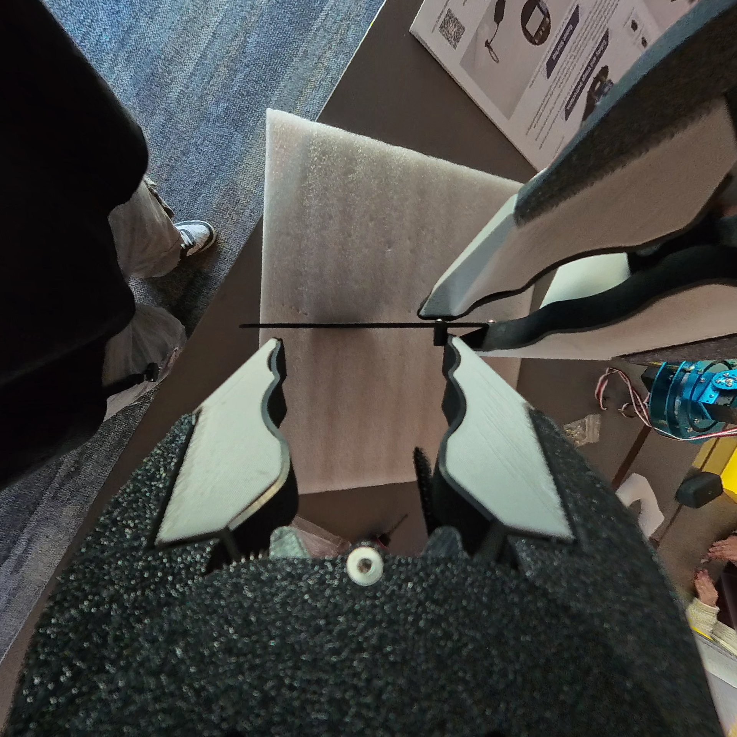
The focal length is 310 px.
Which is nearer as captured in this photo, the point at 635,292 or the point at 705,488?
the point at 635,292

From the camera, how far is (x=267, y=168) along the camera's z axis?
9.19 inches

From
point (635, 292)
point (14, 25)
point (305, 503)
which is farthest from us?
point (305, 503)

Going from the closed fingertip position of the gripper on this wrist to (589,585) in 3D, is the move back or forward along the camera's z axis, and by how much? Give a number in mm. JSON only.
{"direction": "back", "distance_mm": 100}

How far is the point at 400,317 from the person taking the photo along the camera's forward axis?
0.291m

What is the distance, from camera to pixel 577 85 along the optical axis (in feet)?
1.027

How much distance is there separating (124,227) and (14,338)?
235 millimetres

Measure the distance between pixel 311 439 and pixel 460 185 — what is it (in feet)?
0.891

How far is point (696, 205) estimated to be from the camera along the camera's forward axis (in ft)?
0.241

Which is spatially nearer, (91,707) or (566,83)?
(91,707)

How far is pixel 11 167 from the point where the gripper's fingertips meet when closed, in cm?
25.2

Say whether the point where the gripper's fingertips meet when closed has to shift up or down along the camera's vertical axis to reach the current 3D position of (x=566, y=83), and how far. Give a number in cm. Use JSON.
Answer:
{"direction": "up", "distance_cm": 26.9}

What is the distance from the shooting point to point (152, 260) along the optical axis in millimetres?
559

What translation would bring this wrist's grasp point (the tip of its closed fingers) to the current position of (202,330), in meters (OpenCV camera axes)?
(-0.129, -0.015, 0.090)

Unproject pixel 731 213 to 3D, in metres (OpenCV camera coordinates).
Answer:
(0.108, -0.046, 0.092)

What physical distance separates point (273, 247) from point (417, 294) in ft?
0.434

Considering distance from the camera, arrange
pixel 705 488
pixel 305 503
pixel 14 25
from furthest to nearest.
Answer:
1. pixel 705 488
2. pixel 305 503
3. pixel 14 25

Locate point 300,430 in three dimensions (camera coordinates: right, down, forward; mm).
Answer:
(-62, 56, 280)

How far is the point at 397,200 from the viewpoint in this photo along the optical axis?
0.886 feet

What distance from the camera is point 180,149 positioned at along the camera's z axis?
1064mm

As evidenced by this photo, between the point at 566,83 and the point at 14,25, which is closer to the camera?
the point at 14,25

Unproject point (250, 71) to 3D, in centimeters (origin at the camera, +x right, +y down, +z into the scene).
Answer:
(-41.4, -104.6, 108.8)

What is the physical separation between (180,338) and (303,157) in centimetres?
90.5

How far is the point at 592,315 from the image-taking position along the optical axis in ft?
0.362

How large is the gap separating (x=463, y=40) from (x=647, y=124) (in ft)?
1.008

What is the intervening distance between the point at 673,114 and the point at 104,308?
420mm

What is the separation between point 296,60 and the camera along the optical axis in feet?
3.695
